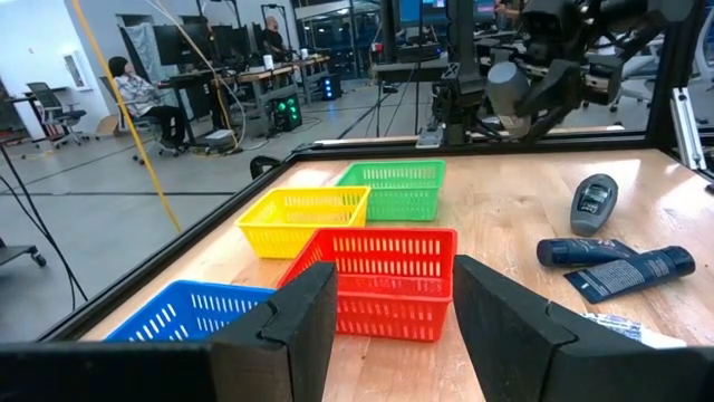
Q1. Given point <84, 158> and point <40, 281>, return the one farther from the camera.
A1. I'd go with point <84, 158>.

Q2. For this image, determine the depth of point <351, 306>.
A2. Approximately 30.7 centimeters.

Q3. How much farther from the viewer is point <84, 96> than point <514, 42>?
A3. 362.8 centimeters.

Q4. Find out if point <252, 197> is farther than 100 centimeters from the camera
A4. Nope.

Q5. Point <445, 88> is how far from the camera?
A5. 70.9 centimeters.

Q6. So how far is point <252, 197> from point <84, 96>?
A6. Close to 468.6 centimeters.

